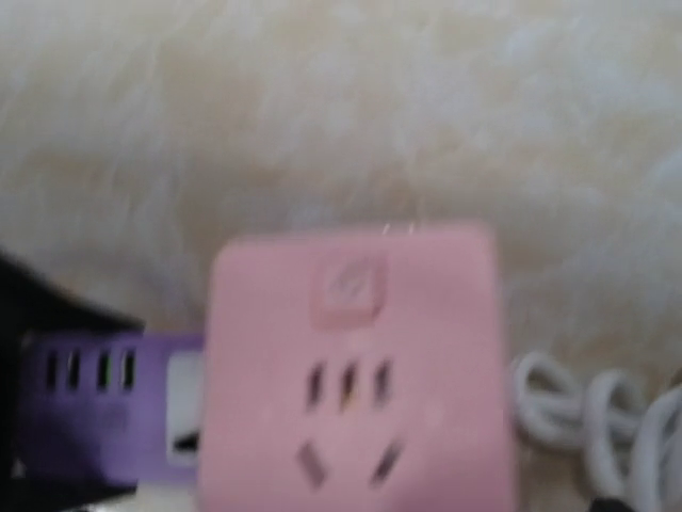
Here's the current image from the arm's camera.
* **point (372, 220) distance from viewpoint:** 0.208 m
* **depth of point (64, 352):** 0.174 m
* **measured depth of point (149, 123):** 0.235 m
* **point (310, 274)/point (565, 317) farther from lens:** point (565, 317)
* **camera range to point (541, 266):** 0.194 m
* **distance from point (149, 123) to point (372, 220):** 0.112 m
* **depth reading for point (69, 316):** 0.173 m
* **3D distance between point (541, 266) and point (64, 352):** 0.173 m
